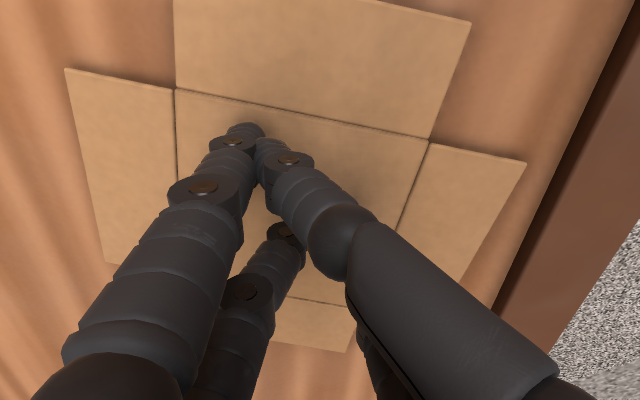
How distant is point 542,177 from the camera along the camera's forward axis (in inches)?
5.85

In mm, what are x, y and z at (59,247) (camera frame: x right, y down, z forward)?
(-154, 28, 189)

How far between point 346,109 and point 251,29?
4.6 cm

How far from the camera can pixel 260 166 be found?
0.107 m

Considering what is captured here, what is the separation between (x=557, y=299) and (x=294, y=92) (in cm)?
17.6

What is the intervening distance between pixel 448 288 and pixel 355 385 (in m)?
0.229

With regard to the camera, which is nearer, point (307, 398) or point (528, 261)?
point (528, 261)

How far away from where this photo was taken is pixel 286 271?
0.114 m

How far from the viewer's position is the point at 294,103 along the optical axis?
132mm

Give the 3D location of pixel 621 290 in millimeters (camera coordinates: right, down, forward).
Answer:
(1217, 365, 1294)

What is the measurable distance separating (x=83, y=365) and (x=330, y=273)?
4.6 cm

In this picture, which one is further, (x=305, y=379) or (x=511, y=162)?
(x=305, y=379)

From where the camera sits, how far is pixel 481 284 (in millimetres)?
185

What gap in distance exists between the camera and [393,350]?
0.053 metres

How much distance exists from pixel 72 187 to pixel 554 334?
0.281 m

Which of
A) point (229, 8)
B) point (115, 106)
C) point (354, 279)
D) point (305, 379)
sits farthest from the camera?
point (305, 379)

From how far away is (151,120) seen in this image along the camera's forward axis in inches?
5.48

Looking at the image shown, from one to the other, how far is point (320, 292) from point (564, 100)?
5.85 inches

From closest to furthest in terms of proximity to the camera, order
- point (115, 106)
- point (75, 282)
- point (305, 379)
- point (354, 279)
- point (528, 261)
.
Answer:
1. point (354, 279)
2. point (115, 106)
3. point (528, 261)
4. point (75, 282)
5. point (305, 379)

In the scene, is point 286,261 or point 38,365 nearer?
point 286,261

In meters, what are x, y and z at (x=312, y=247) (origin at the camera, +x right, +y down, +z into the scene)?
(-0.002, 0.011, 0.074)

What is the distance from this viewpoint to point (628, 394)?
1652 mm

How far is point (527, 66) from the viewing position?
0.125m
